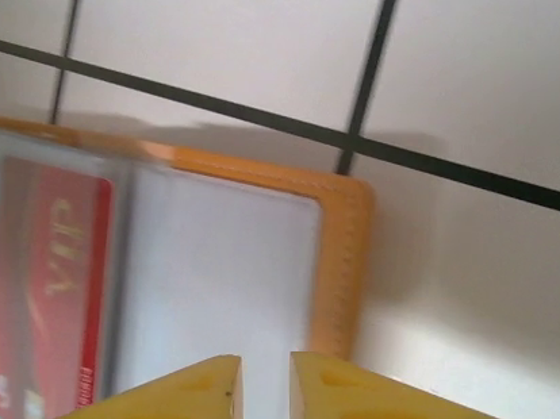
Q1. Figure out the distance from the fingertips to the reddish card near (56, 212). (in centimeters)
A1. around 8.9 centimeters

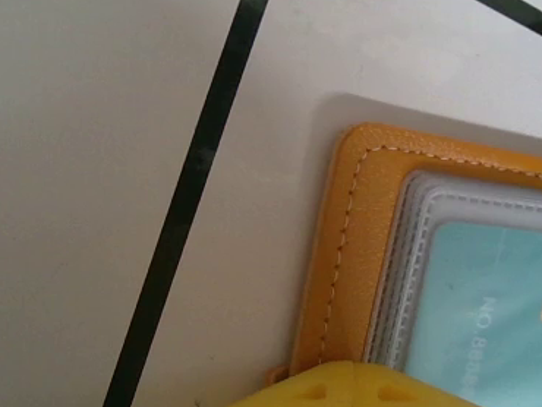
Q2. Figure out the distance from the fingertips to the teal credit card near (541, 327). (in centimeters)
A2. around 3.6 centimeters

